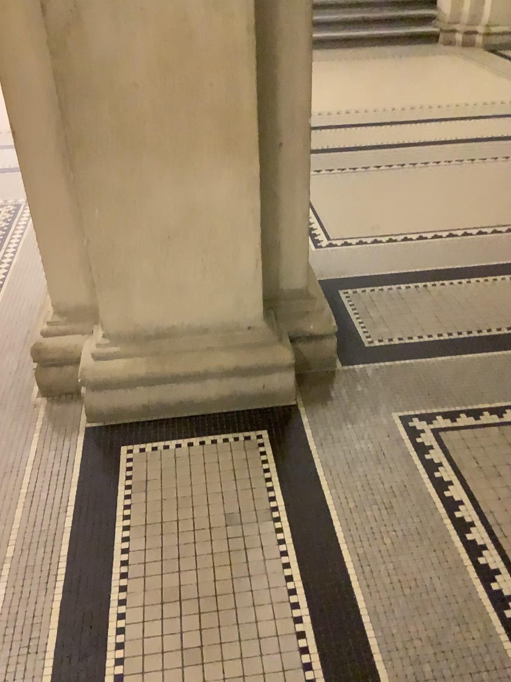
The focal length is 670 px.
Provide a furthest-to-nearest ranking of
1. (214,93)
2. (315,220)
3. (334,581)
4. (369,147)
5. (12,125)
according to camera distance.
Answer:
1. (369,147)
2. (315,220)
3. (12,125)
4. (214,93)
5. (334,581)

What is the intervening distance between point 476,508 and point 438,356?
0.79 metres

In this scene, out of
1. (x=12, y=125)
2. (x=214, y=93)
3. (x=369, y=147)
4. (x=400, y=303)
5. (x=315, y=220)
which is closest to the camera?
(x=214, y=93)

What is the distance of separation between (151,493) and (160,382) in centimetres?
40

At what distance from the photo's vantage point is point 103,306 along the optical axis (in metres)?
2.16

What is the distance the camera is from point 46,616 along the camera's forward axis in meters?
1.63

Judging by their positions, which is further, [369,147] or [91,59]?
[369,147]

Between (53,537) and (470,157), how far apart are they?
3.91m

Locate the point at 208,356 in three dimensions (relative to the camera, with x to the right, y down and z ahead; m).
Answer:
(-0.16, 0.05, 2.23)

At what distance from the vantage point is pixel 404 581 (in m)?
1.68

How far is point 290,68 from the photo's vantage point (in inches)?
79.5

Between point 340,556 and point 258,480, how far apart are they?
38 centimetres

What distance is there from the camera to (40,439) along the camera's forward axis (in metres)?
2.22

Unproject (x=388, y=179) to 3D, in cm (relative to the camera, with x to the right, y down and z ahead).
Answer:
(85, -103, 429)

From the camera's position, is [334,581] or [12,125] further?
[12,125]

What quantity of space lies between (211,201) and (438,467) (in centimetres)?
106

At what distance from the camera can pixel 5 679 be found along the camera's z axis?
1.49 meters

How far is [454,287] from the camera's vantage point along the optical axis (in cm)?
305

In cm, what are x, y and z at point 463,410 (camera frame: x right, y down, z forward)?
(71, 24, 226)

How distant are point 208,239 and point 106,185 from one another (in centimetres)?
34

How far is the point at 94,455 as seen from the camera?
2145 millimetres

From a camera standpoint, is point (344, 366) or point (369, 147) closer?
point (344, 366)

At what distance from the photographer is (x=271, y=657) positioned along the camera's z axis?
151 cm
